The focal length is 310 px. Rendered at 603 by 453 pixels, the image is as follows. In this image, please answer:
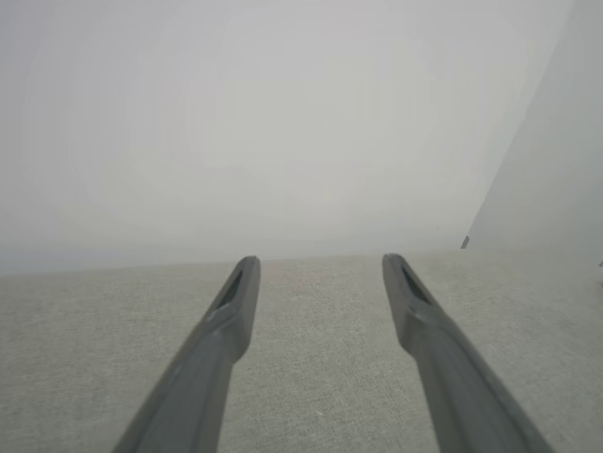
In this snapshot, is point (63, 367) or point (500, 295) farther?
point (500, 295)

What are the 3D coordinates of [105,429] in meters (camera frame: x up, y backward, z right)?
(-0.117, -0.184, -0.113)

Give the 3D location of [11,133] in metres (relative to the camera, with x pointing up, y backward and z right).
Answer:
(0.099, -0.334, -0.310)

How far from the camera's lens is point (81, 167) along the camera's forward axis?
0.375 meters

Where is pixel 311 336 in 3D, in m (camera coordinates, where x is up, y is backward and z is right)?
(-0.091, -0.257, 0.009)

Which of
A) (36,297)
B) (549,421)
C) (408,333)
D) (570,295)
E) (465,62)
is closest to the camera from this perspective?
(408,333)

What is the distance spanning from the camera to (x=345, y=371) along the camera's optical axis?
230 millimetres

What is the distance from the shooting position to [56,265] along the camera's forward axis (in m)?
0.418

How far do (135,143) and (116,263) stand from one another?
17.4 cm

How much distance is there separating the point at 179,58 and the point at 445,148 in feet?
1.524

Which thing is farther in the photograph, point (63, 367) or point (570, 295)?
point (570, 295)

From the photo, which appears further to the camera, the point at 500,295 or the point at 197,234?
the point at 197,234

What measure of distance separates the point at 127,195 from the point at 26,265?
6.09 inches

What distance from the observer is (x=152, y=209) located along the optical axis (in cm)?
42.9

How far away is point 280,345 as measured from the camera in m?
0.247

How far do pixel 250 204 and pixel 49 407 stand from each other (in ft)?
1.076

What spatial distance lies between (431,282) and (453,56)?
1.224 ft

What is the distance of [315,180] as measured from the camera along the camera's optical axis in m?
0.497

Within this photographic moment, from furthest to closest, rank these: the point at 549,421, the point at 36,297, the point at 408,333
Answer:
the point at 36,297 > the point at 549,421 > the point at 408,333

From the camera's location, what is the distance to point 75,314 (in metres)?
0.261

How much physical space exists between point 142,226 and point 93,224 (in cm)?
5.7

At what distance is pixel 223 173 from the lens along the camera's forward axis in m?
0.438

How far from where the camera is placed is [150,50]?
1.102ft
